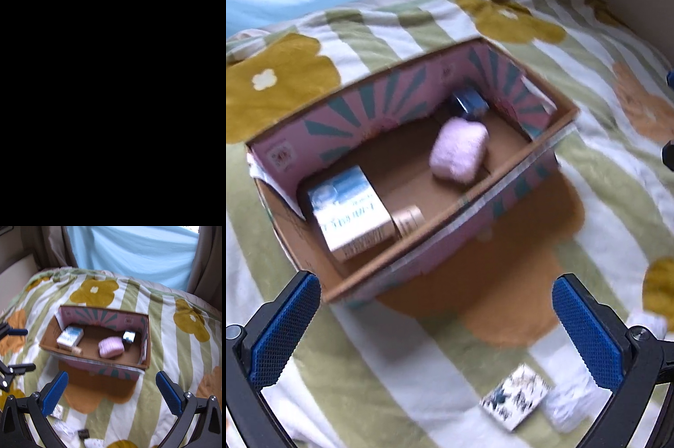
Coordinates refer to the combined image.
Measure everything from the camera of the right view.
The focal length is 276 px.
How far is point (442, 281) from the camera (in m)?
0.292
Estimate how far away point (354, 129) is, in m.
0.324
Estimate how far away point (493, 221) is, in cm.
32.7
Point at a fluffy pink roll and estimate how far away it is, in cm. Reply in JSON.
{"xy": [460, 151], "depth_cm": 33.3}
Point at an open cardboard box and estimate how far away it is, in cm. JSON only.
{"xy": [531, 155], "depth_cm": 25.3}
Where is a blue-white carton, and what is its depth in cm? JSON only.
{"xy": [347, 213], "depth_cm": 28.3}
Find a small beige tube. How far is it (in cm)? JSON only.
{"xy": [409, 221], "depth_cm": 30.1}
